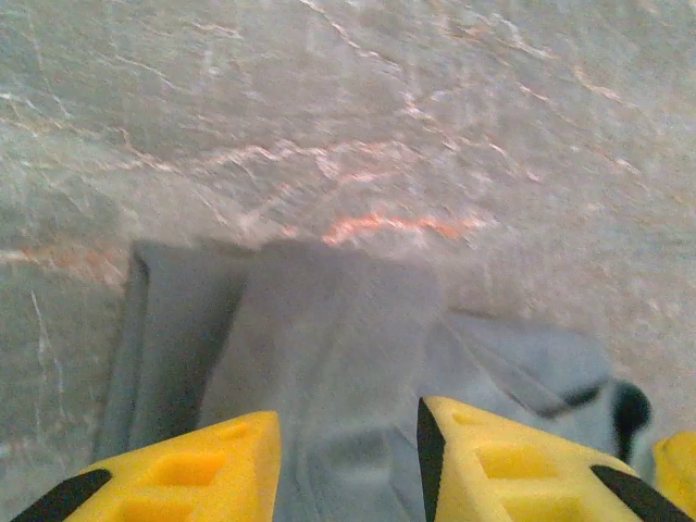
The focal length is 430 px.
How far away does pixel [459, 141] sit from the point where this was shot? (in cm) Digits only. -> 18.7
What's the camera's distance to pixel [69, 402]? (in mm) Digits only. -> 112
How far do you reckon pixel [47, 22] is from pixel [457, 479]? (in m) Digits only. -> 0.136
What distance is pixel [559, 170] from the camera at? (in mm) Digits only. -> 231
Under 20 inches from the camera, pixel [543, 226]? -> yes
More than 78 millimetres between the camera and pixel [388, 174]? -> yes
